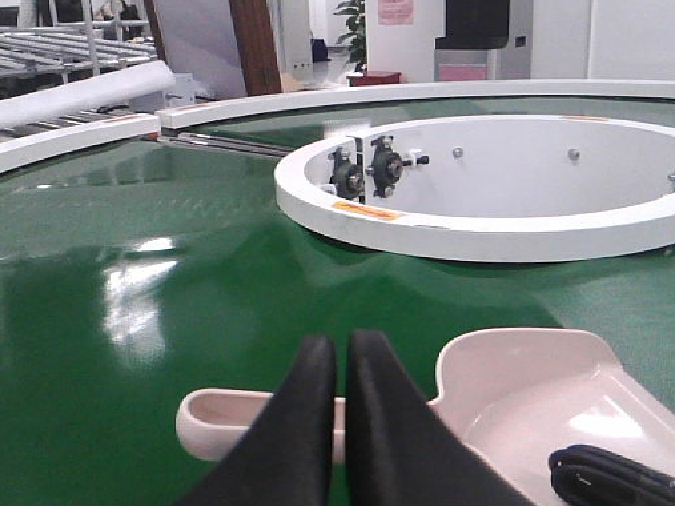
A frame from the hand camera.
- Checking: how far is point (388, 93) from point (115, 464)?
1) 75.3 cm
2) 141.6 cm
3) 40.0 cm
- 2) 141.6 cm
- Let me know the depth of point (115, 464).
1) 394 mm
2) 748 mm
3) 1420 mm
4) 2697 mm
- 1) 394 mm
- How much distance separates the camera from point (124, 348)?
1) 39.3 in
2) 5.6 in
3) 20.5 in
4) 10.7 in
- 3) 20.5 in
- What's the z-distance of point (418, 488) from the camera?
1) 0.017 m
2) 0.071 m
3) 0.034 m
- 2) 0.071 m
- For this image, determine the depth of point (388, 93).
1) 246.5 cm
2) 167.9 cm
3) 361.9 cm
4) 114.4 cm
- 2) 167.9 cm
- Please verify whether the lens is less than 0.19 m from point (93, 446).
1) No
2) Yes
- 1) No
